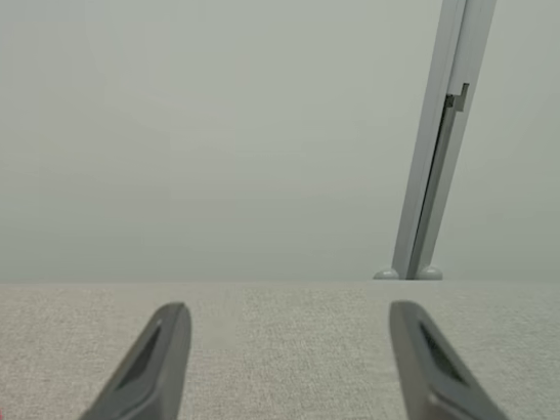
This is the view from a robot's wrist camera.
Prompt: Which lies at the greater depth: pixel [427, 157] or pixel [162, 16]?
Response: Pixel [427, 157].

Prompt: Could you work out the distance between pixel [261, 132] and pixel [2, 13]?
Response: 0.30 meters.

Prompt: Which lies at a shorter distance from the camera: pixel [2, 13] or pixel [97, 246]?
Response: Pixel [2, 13].

